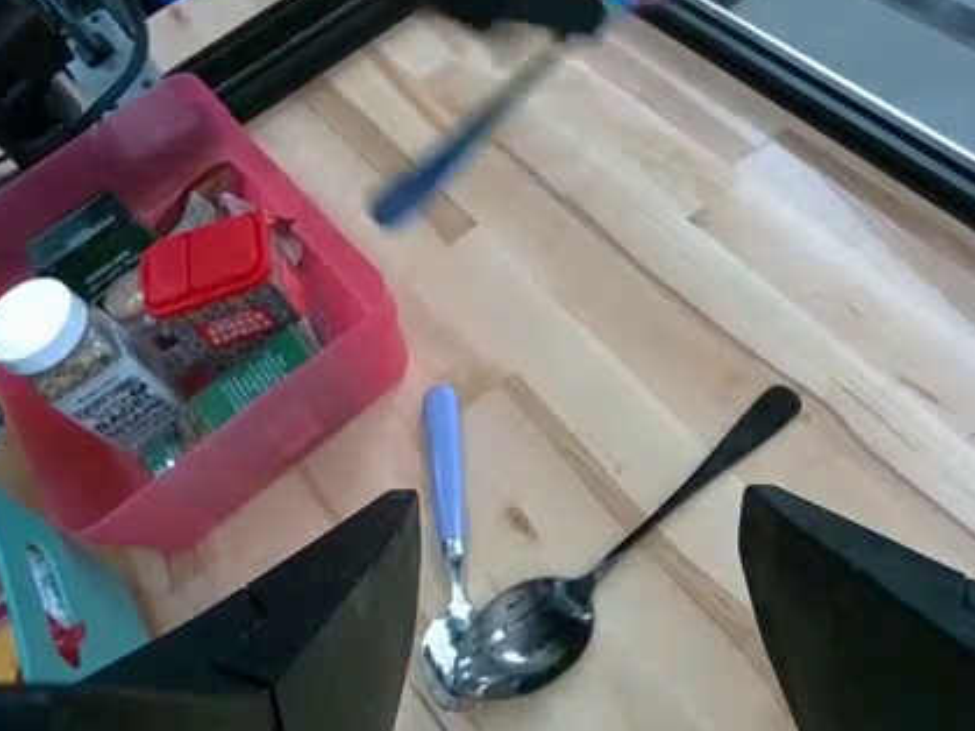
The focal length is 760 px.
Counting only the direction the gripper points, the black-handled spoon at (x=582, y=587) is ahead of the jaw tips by 20 centimeters.
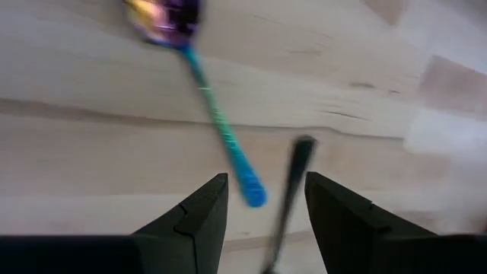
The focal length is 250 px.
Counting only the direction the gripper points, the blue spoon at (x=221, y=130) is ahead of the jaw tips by 5 centimeters.
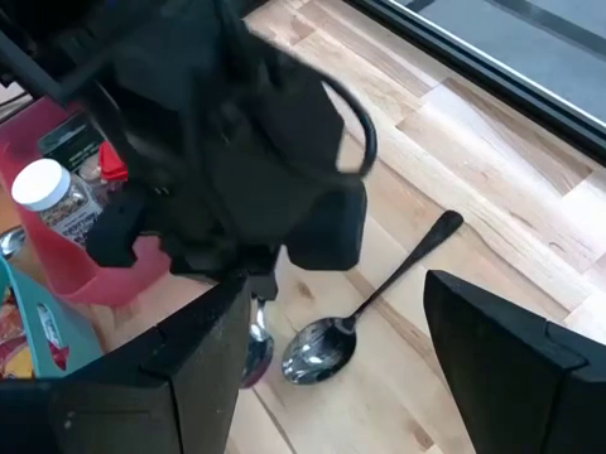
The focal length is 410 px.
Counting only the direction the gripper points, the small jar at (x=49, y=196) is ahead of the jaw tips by 23 centimeters.
